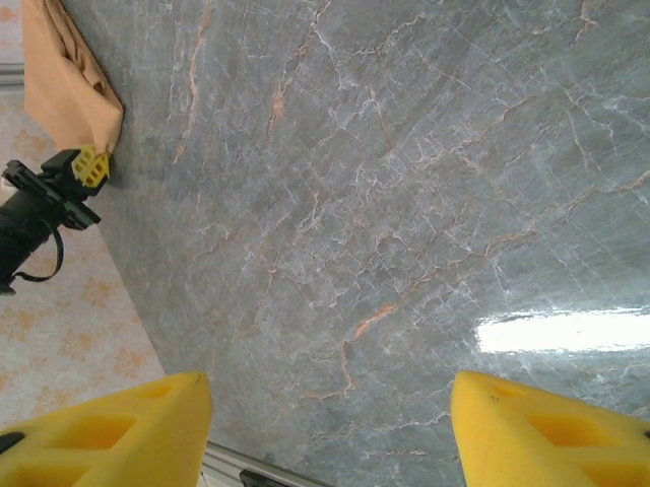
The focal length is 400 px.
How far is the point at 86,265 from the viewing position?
702mm

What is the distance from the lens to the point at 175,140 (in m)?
0.406

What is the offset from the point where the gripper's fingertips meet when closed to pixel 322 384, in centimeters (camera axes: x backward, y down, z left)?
(-27.8, 10.0, 0.7)

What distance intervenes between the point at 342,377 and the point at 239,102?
0.811 feet

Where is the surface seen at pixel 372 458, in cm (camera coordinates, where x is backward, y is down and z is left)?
(-35.8, 19.8, -3.9)

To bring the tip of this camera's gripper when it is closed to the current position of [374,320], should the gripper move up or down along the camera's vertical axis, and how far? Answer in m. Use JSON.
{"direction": "down", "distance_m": 0.024}

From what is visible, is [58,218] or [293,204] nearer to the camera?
[293,204]

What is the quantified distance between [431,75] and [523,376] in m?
0.177

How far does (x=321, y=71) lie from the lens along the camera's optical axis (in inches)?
9.95

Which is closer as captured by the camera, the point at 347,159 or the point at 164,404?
the point at 164,404

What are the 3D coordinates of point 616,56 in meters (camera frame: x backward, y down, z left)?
(-0.155, -0.072, -0.113)

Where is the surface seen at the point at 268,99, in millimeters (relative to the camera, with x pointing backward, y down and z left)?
(-294, -104, 45)

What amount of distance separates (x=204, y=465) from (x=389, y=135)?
28.40 inches

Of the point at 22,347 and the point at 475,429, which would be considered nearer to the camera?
the point at 475,429

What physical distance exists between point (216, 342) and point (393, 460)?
10.37 inches

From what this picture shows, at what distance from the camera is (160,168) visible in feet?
1.470

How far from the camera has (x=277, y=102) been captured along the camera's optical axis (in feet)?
0.945

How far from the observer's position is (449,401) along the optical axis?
0.895 feet

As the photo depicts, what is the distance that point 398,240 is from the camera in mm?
256

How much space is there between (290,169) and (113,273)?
0.569 meters

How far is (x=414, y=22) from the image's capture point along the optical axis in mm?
203

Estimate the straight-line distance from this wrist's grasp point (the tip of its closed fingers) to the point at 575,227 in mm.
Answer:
152

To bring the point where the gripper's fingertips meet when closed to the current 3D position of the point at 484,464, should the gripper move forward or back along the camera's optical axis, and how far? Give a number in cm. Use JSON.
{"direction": "back", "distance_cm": 1.8}

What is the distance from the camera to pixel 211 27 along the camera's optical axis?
1.016 feet

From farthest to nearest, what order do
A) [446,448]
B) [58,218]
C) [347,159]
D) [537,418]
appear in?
[58,218]
[446,448]
[347,159]
[537,418]

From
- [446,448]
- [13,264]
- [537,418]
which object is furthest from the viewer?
[13,264]

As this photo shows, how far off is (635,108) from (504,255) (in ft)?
0.285
